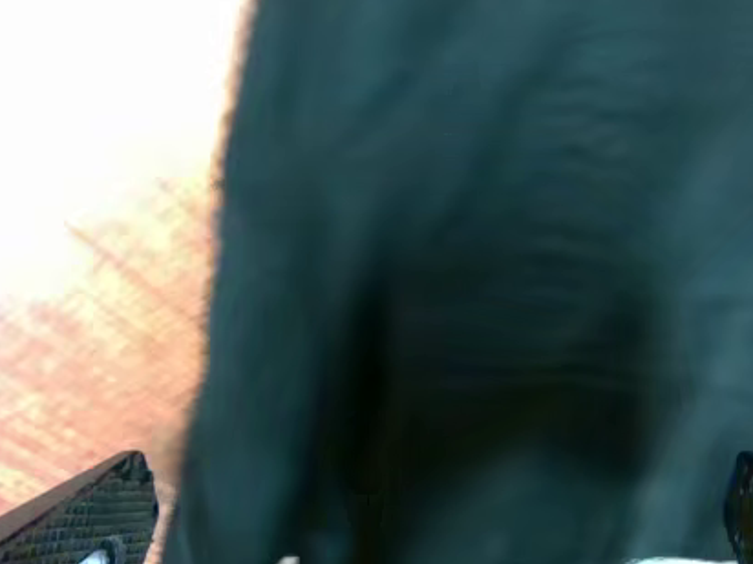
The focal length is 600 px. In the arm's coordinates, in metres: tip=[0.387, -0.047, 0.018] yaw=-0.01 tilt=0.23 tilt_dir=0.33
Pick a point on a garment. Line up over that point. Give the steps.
Garment: pixel (624, 229)
Spot straight below the gripper: (405, 374)
Error right in the image ≈ 0.047 m
Error up in the image ≈ 0.029 m
Image right, in the arm's axes = (cos(yaw), sin(yaw)) = (cos(-0.01), sin(-0.01)) = (1.000, -0.010)
Image up, in the arm's axes = (-sin(yaw), cos(yaw)) = (0.010, 1.000)
Move = error right * image right + error up * image up = 0.047 * (1.000, -0.010) + 0.029 * (0.010, 1.000) = (0.047, 0.029) m
Goal = tip + move = (0.387, -0.047) + (0.047, 0.029) = (0.434, -0.018) m
Distance to move = sqrt(0.047^2 + 0.029^2) = 0.055 m
Lined up before the move (within 0.02 m)? 0.055 >= 0.02, so no
